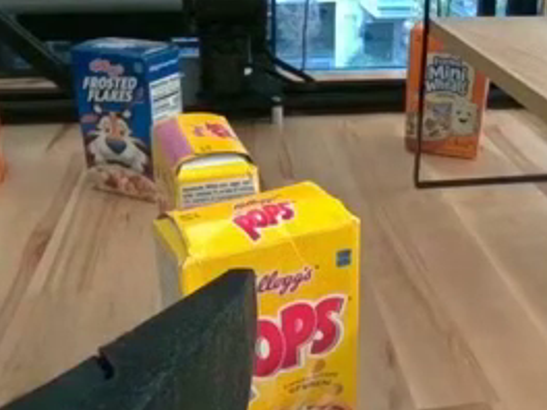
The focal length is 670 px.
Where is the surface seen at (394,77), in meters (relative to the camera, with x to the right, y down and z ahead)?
(0.154, -0.160, 0.828)

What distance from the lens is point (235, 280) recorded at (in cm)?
10.3

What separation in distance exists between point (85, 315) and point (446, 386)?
8.65 inches

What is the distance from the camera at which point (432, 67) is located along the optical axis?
0.600m

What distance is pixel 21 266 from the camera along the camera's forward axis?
48.4cm

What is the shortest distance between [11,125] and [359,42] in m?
2.729

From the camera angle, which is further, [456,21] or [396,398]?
[456,21]

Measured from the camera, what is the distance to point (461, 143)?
63.4cm

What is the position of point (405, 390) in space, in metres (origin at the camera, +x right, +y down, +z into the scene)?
(0.070, 0.098, 0.353)

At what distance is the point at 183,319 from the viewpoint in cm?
8.7

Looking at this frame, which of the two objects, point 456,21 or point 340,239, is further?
point 456,21

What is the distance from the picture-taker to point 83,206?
22.27 inches

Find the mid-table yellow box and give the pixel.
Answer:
(262, 321)

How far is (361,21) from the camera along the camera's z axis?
324.6cm

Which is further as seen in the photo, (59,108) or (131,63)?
(59,108)

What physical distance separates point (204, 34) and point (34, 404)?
68.5 cm

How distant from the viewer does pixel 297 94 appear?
2.584 ft

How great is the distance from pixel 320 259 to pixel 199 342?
183mm
